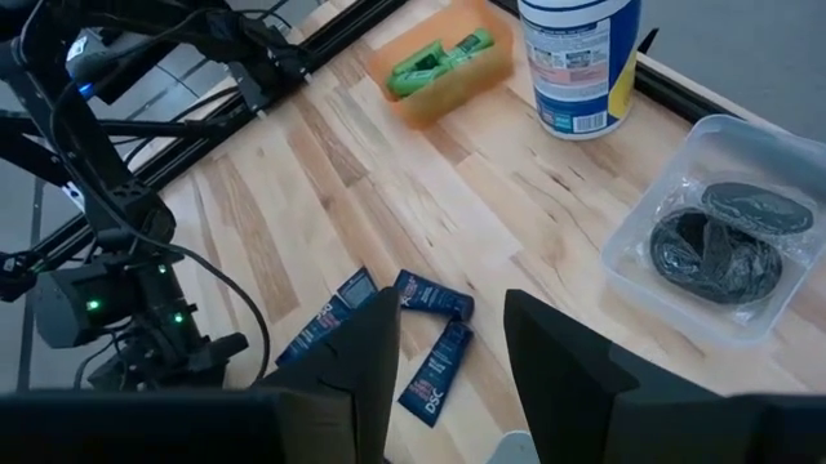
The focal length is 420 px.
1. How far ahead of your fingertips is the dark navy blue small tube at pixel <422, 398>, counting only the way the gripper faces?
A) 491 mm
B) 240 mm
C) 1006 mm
B) 240 mm
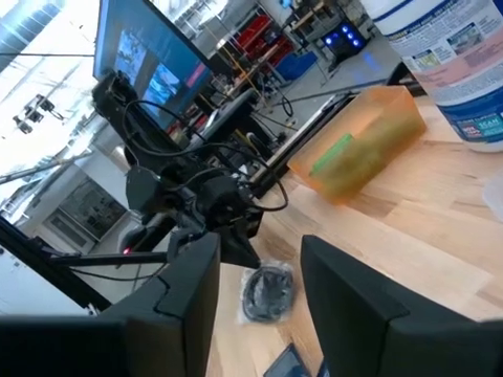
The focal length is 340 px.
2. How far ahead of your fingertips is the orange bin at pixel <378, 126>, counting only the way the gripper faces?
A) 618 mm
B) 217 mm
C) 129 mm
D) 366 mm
D) 366 mm
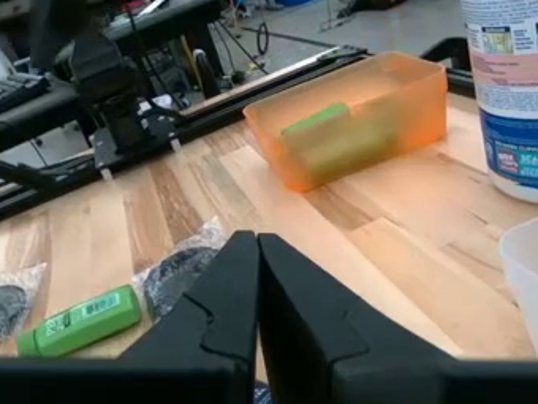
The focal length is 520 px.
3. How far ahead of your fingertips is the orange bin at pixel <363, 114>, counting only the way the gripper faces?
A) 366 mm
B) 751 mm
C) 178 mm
A) 366 mm
